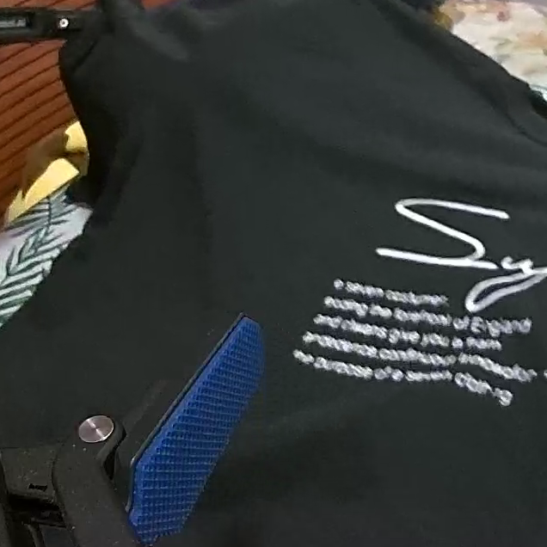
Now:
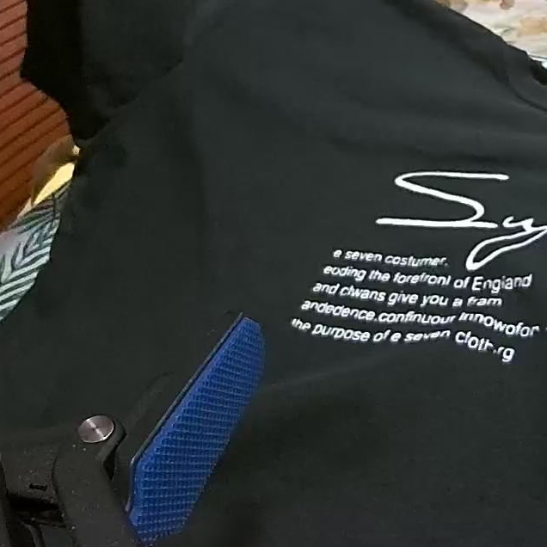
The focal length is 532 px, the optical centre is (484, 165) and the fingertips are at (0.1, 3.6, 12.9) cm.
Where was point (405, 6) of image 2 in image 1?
[408, 28]
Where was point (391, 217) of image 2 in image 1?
[392, 248]
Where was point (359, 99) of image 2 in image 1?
[361, 124]
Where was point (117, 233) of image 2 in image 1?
[117, 249]
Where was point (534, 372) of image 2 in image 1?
[530, 416]
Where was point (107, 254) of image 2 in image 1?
[107, 269]
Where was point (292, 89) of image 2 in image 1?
[296, 111]
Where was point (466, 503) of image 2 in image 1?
[463, 537]
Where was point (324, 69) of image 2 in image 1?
[327, 91]
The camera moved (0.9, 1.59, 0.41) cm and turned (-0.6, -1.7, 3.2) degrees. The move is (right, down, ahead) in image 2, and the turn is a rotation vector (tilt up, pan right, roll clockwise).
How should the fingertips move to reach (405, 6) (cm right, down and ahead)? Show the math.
Match in image 1: (408, 28)
Lens distortion: too large to triangulate
Estimated depth ≈ 34.4 cm
Right of the camera ≈ -5.3 cm
Down from the camera ≈ -10.7 cm
From the fingertips = (right, down, depth) − fingertips = (-5.3, -10.7, 34.4) − (0.1, 3.6, 12.9) = (-5.4, -14.3, 21.5) cm
Between the fingers? no
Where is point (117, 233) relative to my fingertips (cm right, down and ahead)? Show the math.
Match in image 1: (117, 249)
Lens distortion: too large to triangulate
Estimated depth ≈ 21.0 cm
Right of the camera ≈ -17.6 cm
Down from the camera ≈ 3.3 cm
From the fingertips = (right, down, depth) − fingertips = (-17.6, 3.3, 21.0) − (0.1, 3.6, 12.9) = (-17.7, -0.3, 8.1) cm
Between the fingers? no
